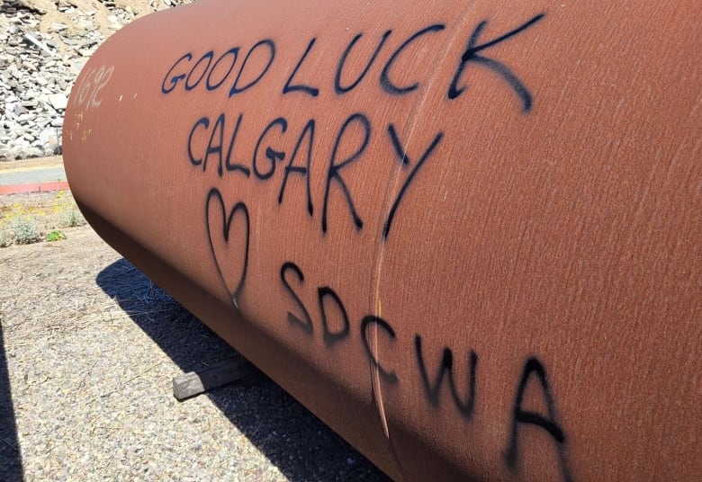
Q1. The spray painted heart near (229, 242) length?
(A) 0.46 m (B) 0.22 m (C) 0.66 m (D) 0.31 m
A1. (A) 0.46 m

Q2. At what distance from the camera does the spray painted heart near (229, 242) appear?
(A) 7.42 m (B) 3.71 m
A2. (B) 3.71 m

